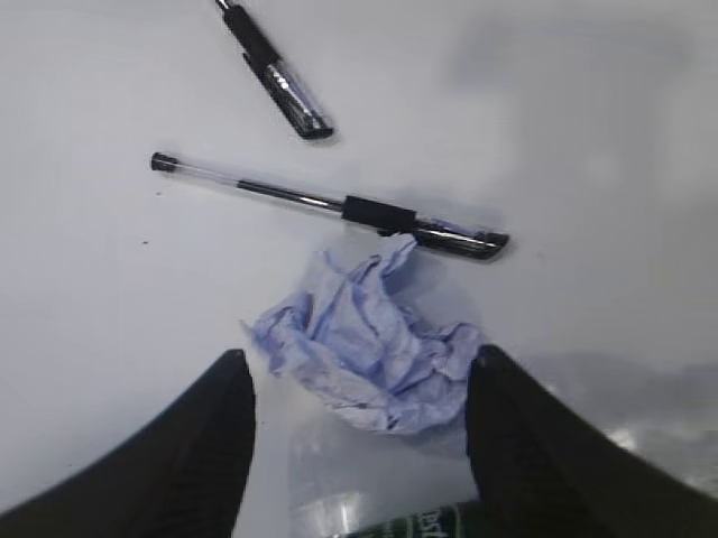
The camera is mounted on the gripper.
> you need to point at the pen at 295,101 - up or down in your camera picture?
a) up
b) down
a) up
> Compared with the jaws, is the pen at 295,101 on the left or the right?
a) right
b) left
b) left
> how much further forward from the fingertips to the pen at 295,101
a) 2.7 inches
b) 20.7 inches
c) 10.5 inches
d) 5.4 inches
d) 5.4 inches
